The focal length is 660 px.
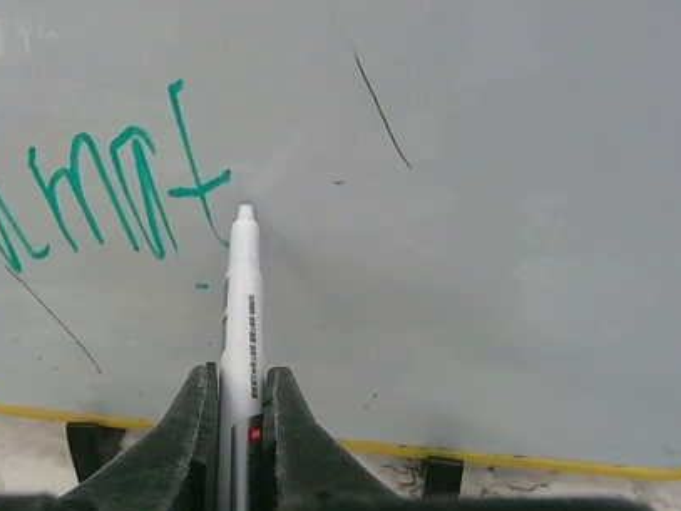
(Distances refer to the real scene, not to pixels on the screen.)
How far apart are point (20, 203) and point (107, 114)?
0.156ft

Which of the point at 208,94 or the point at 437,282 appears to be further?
the point at 437,282

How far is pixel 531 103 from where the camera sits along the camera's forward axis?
16.5 centimetres

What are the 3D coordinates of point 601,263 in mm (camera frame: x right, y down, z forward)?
(71, 3, 188)

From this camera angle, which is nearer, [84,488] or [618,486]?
[84,488]

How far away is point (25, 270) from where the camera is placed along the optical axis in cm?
21.7

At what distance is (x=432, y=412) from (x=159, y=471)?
0.520ft

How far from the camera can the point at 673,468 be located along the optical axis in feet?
0.768

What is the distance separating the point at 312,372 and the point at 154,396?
7.1 cm

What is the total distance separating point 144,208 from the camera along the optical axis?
197 mm

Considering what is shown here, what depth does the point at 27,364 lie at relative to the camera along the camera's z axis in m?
0.247

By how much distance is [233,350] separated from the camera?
5.54 inches

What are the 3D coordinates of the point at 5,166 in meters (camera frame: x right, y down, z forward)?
(-0.102, -0.027, 0.192)

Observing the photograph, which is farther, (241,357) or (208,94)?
(208,94)

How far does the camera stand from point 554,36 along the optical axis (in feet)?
0.515

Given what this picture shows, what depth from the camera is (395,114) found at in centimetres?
17.2

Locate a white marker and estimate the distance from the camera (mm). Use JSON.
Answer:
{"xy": [240, 294], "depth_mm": 156}

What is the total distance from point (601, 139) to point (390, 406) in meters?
0.113
